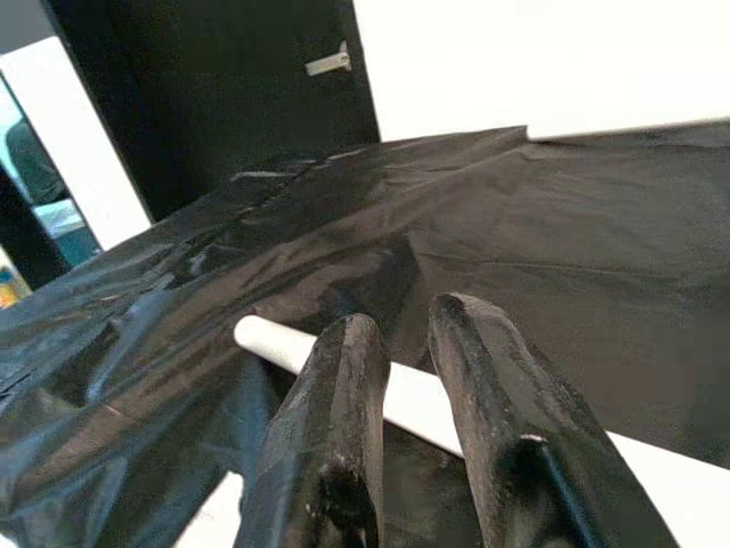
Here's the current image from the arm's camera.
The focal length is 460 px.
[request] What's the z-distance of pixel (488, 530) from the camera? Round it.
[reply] 0.07m.
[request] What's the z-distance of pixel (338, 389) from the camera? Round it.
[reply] 0.07m.
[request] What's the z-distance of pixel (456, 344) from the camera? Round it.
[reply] 0.08m.
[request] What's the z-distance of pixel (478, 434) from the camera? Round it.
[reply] 0.07m.
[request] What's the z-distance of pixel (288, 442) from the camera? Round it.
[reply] 0.06m.
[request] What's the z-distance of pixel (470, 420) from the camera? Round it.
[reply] 0.07m.
